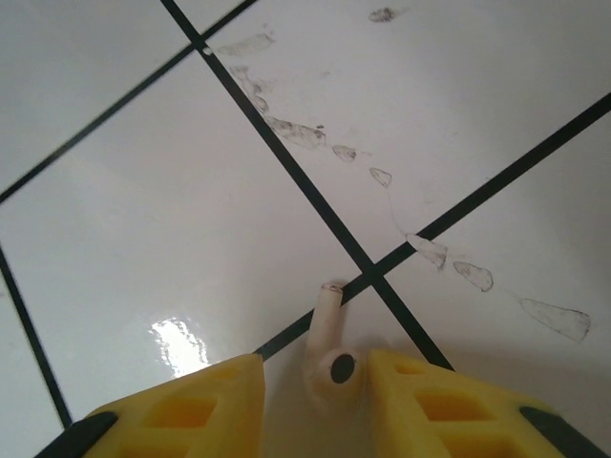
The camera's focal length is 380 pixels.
Of the spot at pixel (172, 221) and the spot at pixel (364, 351), the shallower in depth is the spot at pixel (364, 351).
The spot at pixel (195, 351) and the spot at pixel (172, 221) are 4 cm apart.
Relative to the camera, the spot at pixel (195, 351) sits at a depth of 11 cm.
In this image, the depth of the spot at pixel (386, 357) is roughly 8 cm.
The estimated distance from the spot at pixel (590, 67) to the spot at pixel (154, 97) is 13 cm.
Measured from the camera, the spot at pixel (590, 67) is 10 cm away.
